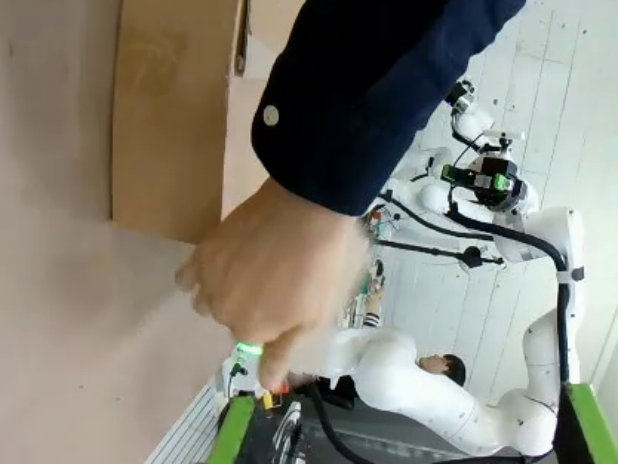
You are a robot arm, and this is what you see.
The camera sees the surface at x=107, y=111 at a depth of 15.1 in.
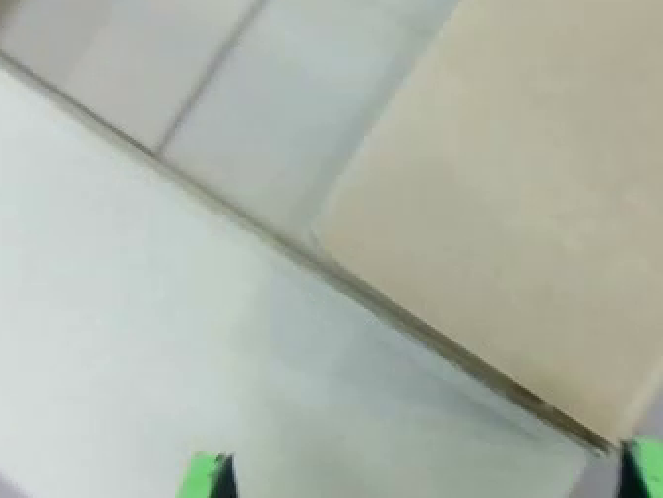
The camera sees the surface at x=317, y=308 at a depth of 8.9 in.
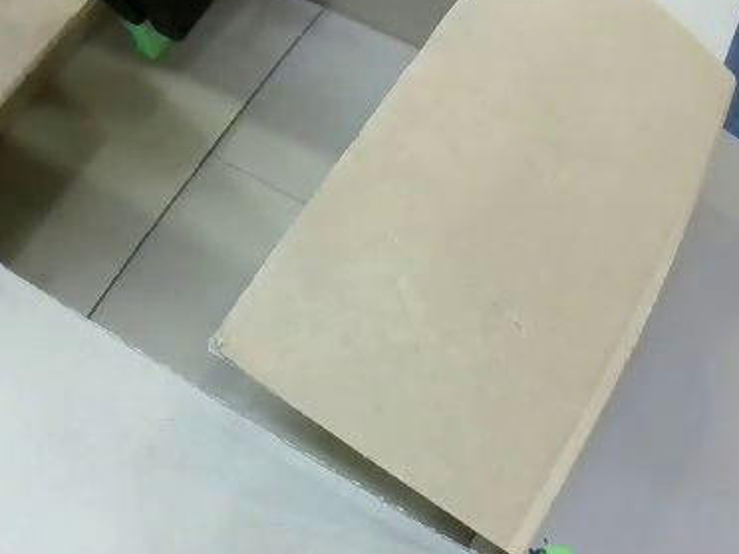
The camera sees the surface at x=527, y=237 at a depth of 9.6 in.
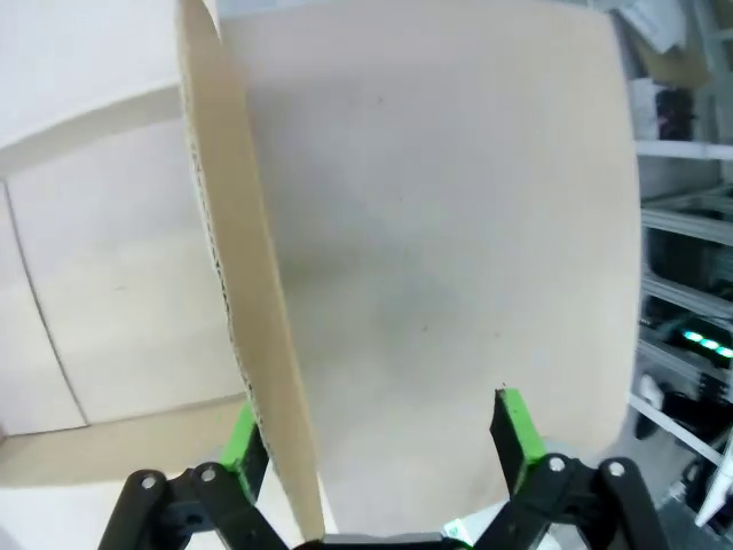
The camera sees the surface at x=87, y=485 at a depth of 9.3 in.
